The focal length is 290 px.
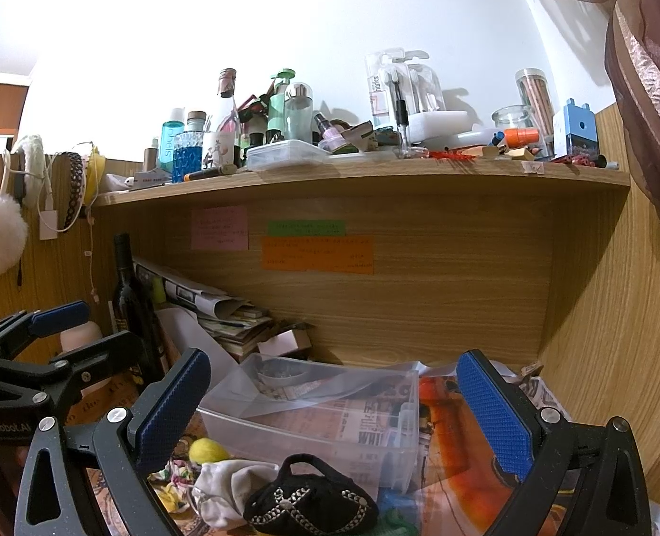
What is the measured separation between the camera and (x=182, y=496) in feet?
0.663

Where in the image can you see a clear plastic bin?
[322,422]

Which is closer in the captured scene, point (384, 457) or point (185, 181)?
point (384, 457)

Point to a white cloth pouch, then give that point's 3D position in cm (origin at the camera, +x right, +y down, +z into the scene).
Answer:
(232, 489), at (-9.1, 20.4, 20.3)

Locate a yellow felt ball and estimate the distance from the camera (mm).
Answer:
[208,451], 254 mm

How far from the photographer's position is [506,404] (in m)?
0.069

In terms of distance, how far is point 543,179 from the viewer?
218 mm

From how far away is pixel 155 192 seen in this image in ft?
1.074

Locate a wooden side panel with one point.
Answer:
[626, 336]

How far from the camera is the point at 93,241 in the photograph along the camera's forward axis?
39.8 centimetres

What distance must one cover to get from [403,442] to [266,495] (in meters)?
0.222

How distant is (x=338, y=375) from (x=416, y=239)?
0.800 feet

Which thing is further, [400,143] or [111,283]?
[111,283]

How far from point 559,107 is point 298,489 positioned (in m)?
0.583

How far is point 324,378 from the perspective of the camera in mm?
429

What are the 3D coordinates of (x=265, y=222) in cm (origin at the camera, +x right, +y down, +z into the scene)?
(-11.9, -8.4, 52.6)

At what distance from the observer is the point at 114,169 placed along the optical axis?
42.2 centimetres

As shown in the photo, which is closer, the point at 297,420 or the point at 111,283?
the point at 297,420

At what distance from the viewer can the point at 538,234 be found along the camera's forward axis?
39.1cm

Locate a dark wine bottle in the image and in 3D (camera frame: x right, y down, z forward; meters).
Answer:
(132, 298), at (-0.306, 0.046, 0.378)

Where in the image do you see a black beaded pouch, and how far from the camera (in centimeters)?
(310,503), 16.2 centimeters

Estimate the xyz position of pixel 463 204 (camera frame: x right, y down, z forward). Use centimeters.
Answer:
(21.2, -10.1, 42.4)

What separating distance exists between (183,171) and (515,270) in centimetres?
52.6
